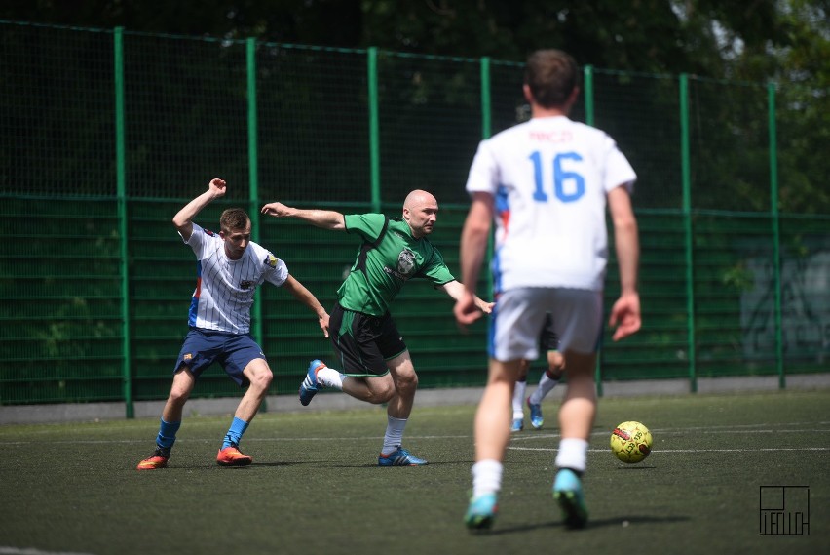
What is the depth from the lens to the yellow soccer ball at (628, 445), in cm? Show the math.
Opposite edges: (609, 442), (652, 442)
Actual size across the view ≈ 29.1 cm
Size in pixels = 652 - 609 = 43 px
Focal length ≈ 2610 px
Depth = focal length × actual size / size in pixels = 2610 × 29.1 / 43 = 1766.3 cm
